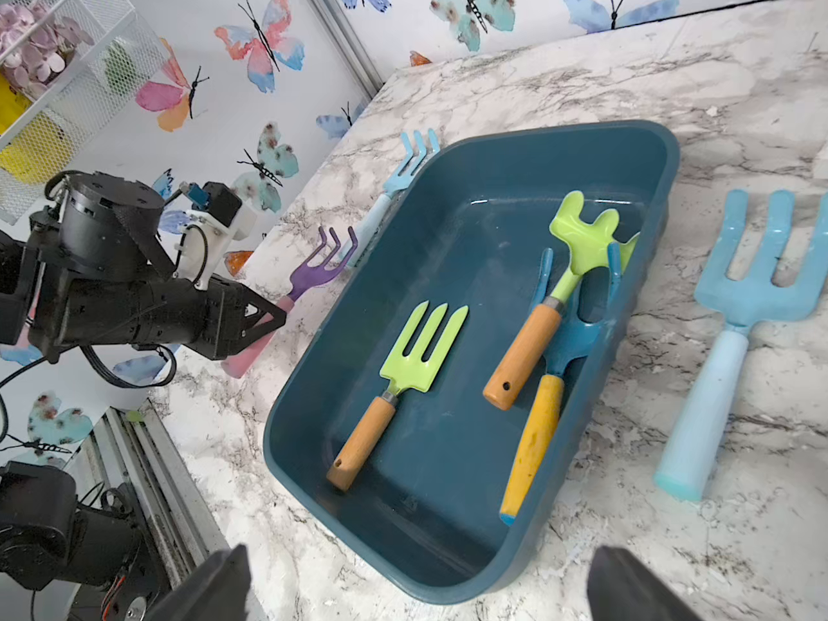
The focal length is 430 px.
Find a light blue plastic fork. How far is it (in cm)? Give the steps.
Position in the image: (748, 300)
Endpoints: (688, 500), (792, 194)
Size in pixels = √((792 − 688)² + (500 − 194)²) = 323 px
True size ≈ 20.4 cm
Depth = focal length × true size ÷ size in pixels = 430 × 20.4 ÷ 323 = 27.2 cm
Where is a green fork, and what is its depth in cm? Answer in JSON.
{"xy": [410, 372], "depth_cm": 39.9}
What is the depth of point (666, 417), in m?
0.281
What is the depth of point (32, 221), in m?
0.288
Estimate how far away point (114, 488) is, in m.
0.546
